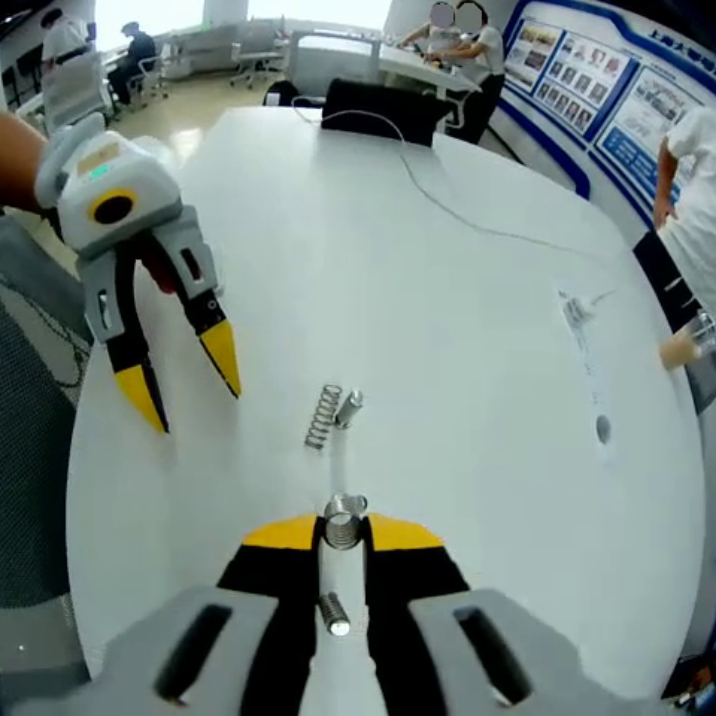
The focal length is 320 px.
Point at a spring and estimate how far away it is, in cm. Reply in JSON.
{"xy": [316, 436], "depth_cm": 24.5}
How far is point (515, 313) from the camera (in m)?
0.35
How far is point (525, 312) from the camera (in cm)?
35.4
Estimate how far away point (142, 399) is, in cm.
16.7
